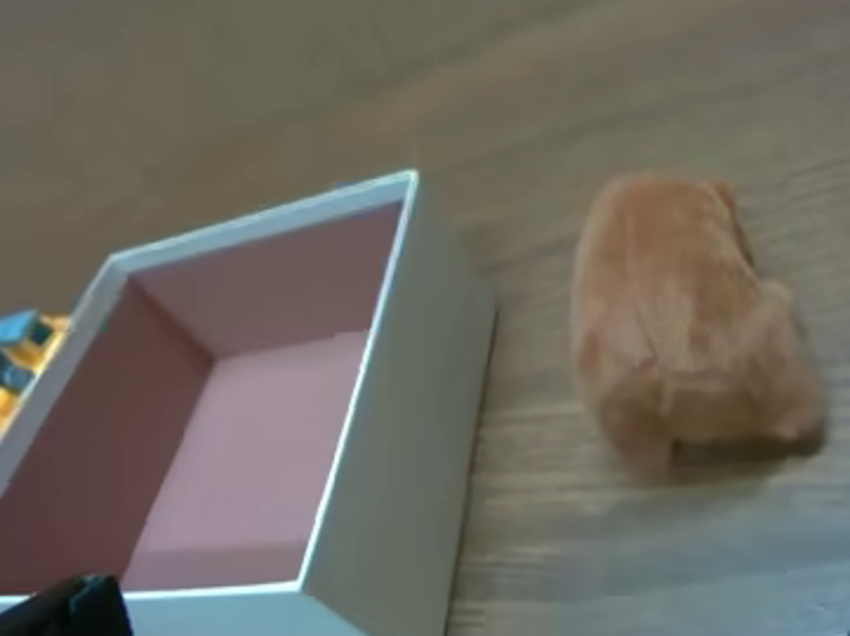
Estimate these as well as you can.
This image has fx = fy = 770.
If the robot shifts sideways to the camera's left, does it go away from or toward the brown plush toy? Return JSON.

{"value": "away from"}

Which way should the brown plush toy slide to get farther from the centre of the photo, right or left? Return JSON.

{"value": "right"}

